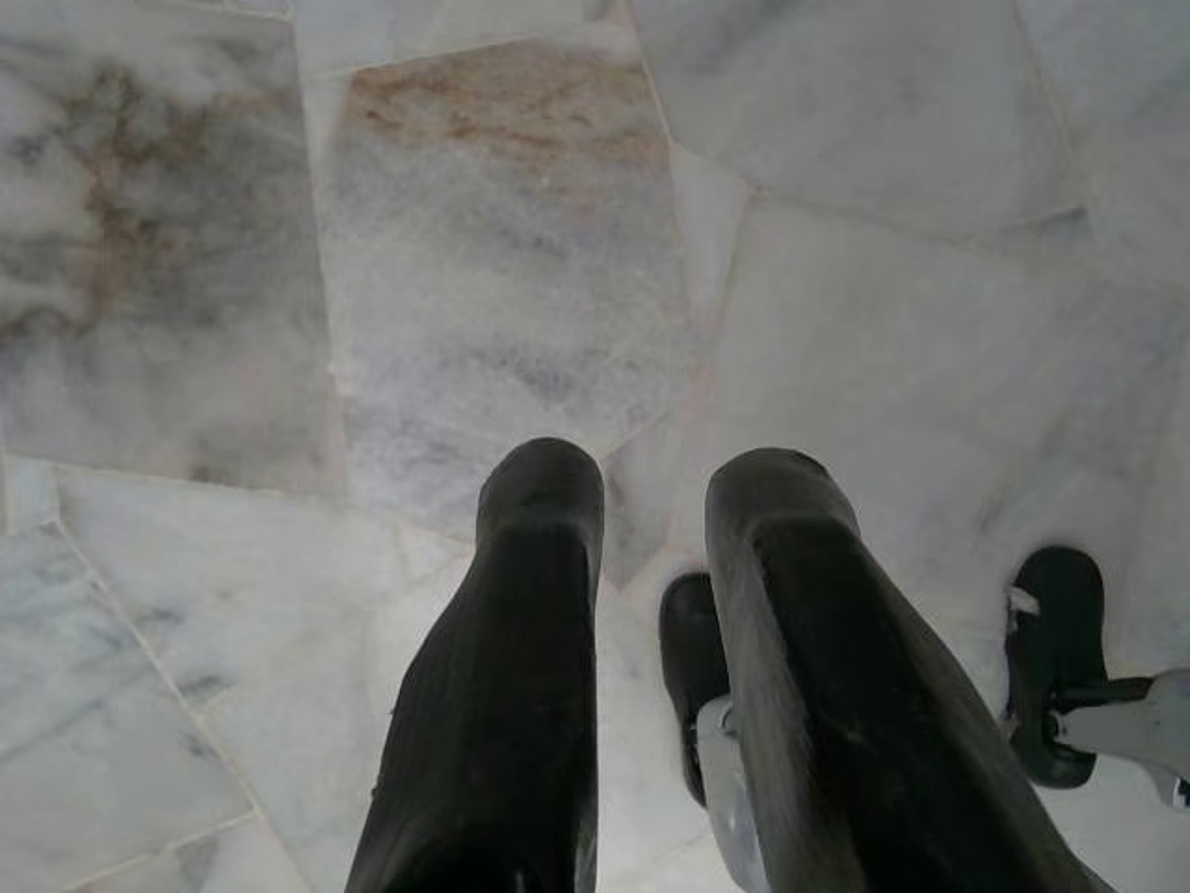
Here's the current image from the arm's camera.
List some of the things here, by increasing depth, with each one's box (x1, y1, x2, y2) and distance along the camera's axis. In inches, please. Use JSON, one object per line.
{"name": "black caster wheel", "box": [1006, 547, 1106, 789], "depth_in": 23.2}
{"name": "black caster wheel", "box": [658, 573, 729, 806], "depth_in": 23.3}

